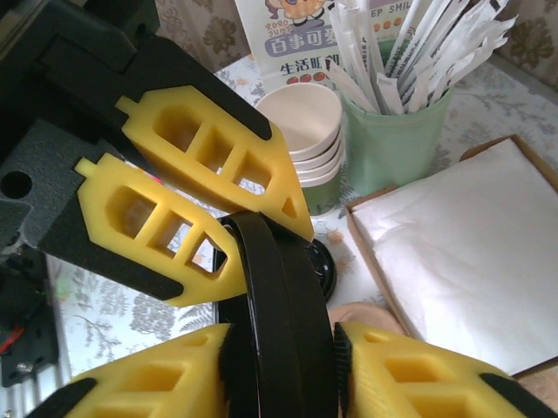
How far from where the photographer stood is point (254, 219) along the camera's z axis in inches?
3.57

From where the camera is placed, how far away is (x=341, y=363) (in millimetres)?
85

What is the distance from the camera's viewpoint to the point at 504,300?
1.016 ft

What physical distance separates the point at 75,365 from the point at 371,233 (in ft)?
1.277

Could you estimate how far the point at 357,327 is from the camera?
0.085 metres

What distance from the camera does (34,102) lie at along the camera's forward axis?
3.04 inches

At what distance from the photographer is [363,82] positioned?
30.7 cm

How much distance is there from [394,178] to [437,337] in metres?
0.168

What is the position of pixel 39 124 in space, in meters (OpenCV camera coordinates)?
(-0.055, -0.019, 0.076)

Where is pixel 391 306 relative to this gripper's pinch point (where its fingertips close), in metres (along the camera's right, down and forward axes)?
(0.107, 0.061, 0.239)

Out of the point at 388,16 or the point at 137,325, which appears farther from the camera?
the point at 137,325

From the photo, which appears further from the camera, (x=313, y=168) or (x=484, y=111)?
(x=484, y=111)

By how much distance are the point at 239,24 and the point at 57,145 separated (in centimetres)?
66.7

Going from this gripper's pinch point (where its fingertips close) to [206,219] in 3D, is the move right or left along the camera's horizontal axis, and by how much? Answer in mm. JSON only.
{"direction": "left", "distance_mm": 21}

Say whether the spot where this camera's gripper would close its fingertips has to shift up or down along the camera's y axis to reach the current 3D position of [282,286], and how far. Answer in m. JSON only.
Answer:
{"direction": "up", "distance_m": 0.018}

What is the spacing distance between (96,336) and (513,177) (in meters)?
0.522

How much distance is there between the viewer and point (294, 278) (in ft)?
0.274

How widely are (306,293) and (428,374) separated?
3.1 cm

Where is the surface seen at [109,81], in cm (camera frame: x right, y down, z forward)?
(-4.1, -3.0, 7.9)

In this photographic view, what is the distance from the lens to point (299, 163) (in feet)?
1.023

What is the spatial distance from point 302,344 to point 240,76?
0.596m

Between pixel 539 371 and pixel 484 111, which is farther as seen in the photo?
pixel 484 111

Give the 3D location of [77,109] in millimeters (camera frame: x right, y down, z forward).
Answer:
(-52, -26, 86)

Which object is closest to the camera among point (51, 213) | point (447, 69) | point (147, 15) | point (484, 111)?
point (51, 213)

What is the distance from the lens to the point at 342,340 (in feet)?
0.272

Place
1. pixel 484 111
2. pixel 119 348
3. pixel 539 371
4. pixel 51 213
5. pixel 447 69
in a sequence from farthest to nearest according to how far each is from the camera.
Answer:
pixel 484 111
pixel 119 348
pixel 539 371
pixel 447 69
pixel 51 213

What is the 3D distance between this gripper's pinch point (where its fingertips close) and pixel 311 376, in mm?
21
